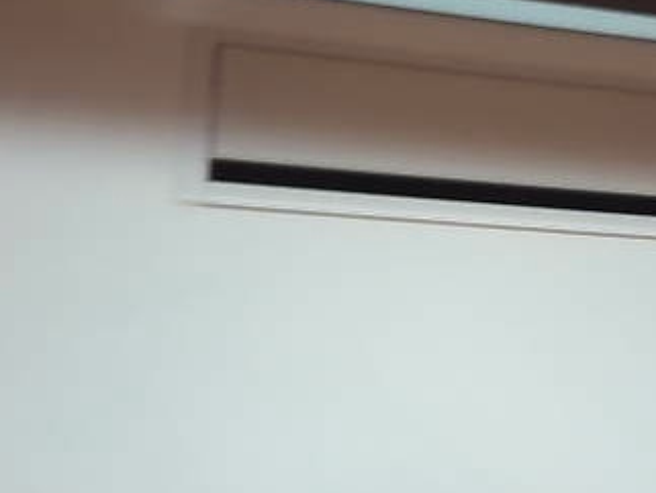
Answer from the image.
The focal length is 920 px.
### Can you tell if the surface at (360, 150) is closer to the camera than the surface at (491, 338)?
Nope.

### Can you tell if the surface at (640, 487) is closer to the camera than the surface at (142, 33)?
Yep.

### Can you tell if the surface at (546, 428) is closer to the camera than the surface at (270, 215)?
Yep.

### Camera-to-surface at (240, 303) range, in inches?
14.7 inches.

